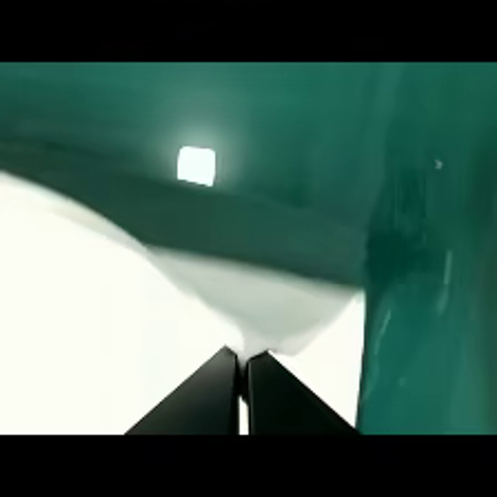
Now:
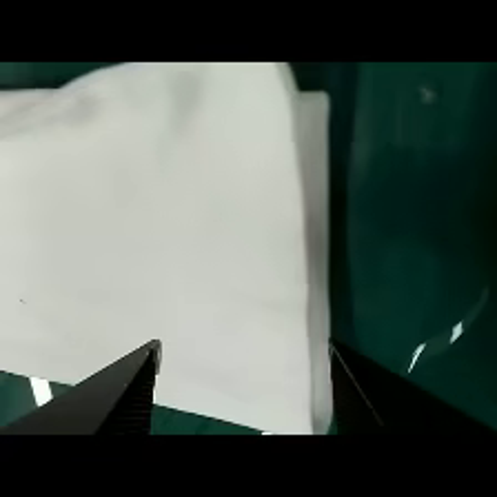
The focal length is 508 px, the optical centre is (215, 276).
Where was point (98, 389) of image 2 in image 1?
on the gripper
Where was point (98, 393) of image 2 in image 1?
on the gripper
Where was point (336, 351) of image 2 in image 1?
on the gripper
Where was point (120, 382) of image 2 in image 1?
on the gripper
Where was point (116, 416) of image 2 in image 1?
on the gripper
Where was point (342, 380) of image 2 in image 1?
on the gripper
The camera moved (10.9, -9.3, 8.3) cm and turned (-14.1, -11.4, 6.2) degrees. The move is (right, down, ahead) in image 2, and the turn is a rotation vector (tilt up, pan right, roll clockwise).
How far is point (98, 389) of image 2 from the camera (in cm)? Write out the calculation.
Same point in image 1: it moves with the camera, so can't triangulate
Depth by eye ≈ 12.8 cm
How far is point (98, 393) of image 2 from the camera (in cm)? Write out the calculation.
Same point in image 1: it moves with the camera, so can't triangulate
Depth by eye ≈ 12.5 cm
